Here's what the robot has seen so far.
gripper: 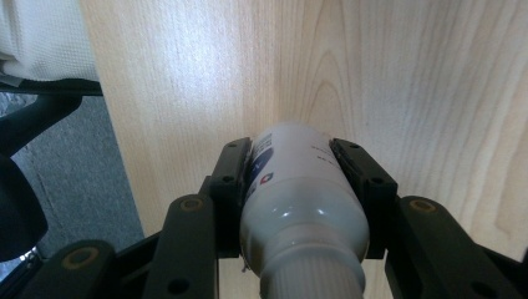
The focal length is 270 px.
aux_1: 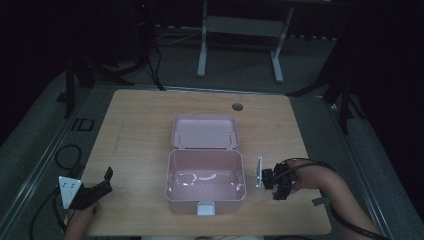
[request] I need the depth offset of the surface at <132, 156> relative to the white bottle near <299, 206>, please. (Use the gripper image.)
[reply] 104 millimetres
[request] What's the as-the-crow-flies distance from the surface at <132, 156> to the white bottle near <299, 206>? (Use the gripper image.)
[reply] 139 millimetres
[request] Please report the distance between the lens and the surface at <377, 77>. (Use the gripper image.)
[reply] 143 millimetres
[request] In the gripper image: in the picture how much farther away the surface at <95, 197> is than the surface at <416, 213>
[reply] 838 millimetres
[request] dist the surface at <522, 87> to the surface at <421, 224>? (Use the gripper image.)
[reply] 135 millimetres
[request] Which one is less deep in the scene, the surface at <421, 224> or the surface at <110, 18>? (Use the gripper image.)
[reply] The surface at <421, 224>
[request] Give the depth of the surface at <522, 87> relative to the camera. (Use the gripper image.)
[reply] 142 millimetres
